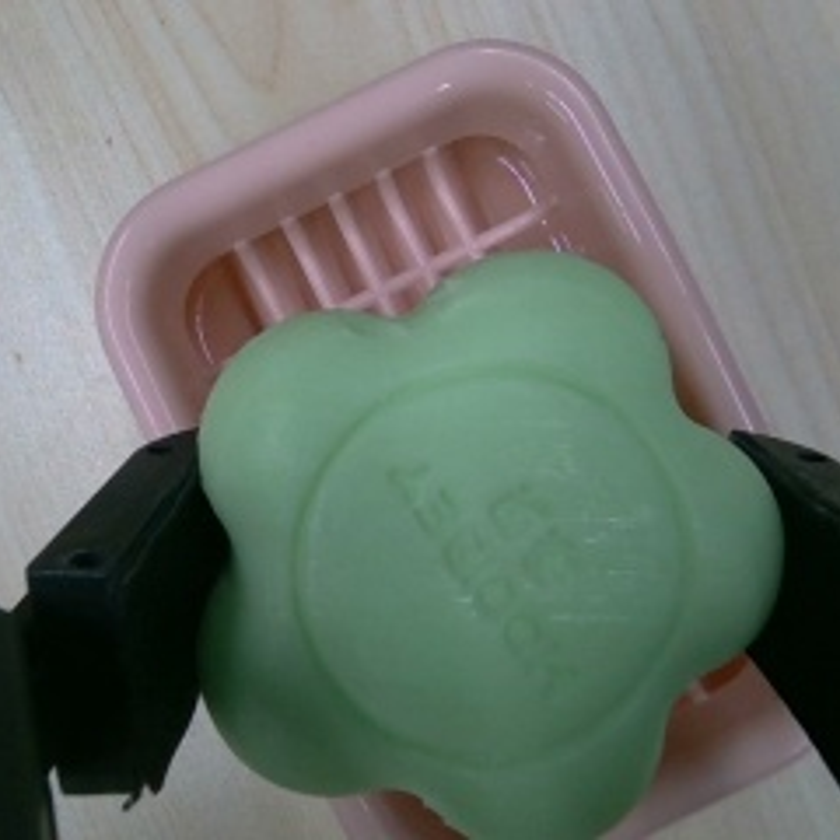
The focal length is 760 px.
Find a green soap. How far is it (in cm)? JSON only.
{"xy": [505, 533], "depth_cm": 6.8}
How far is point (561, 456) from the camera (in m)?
0.068
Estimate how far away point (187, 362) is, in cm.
11.8
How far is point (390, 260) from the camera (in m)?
0.128
